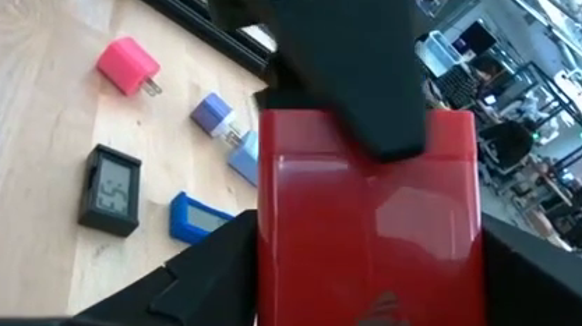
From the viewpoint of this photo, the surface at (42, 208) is 11.0 inches away.
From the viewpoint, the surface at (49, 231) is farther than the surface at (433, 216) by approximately 7.5 inches.
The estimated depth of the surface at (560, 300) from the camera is 2.6 inches.
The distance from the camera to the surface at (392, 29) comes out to 3.1 inches.
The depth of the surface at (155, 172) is 14.7 inches.
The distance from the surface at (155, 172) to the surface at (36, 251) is 4.9 inches.
